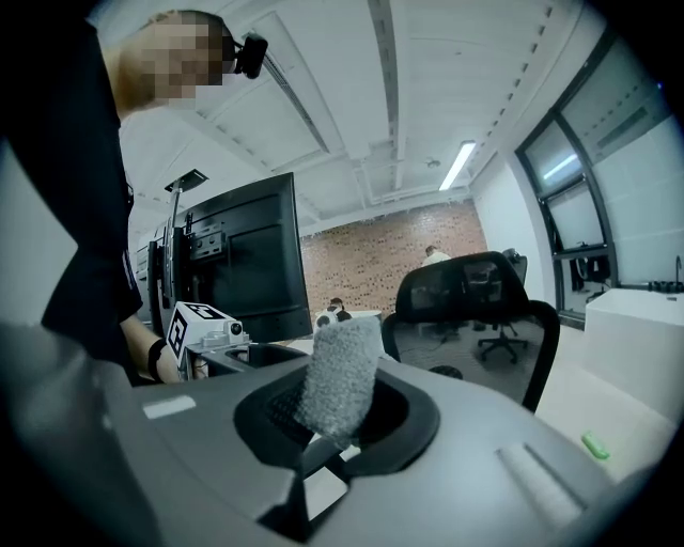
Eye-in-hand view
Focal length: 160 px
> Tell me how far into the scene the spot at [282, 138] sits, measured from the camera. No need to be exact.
60 inches
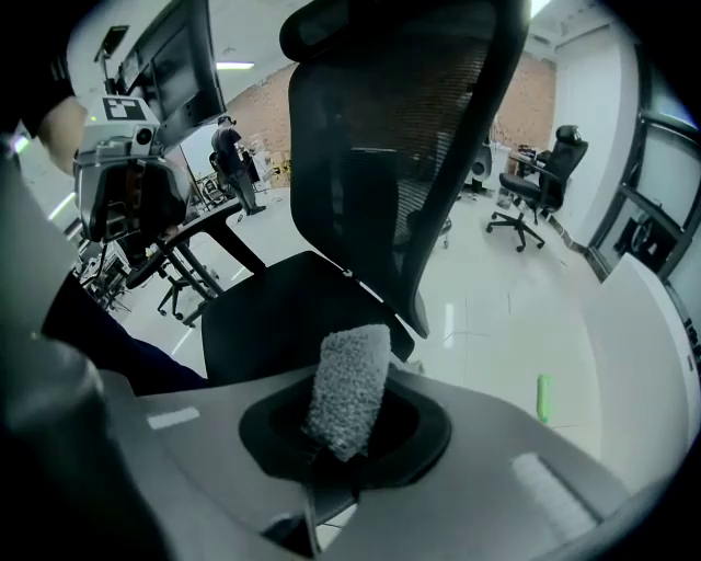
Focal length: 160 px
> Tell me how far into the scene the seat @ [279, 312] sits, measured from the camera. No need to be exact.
16 inches
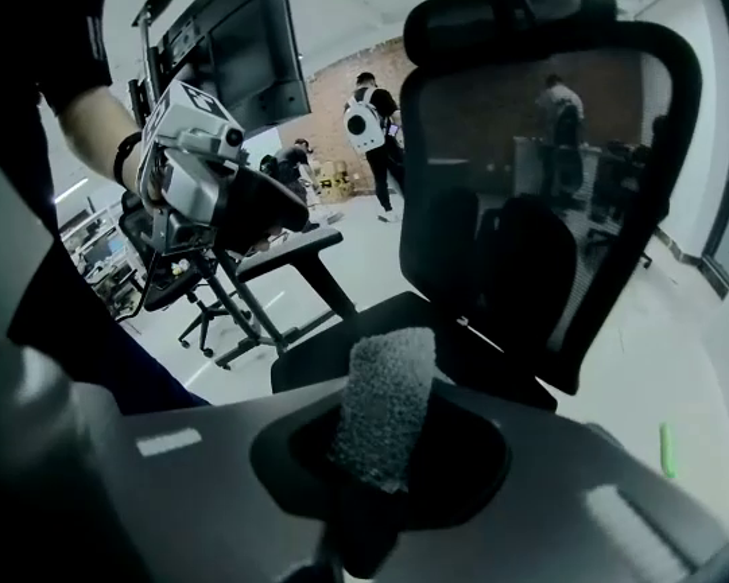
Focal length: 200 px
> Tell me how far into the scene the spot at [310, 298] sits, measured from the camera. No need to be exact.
61 inches
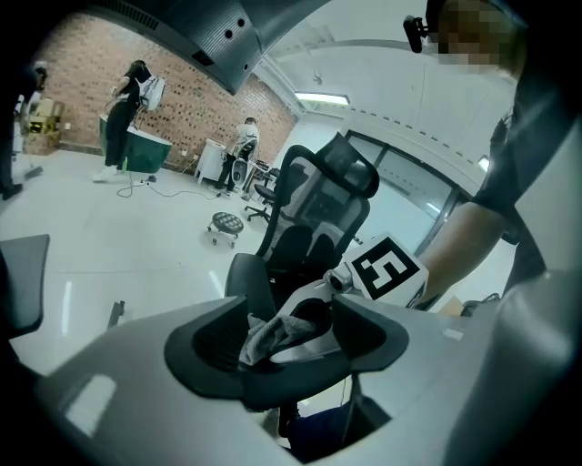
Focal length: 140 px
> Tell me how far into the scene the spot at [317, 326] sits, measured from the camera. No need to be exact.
6 inches
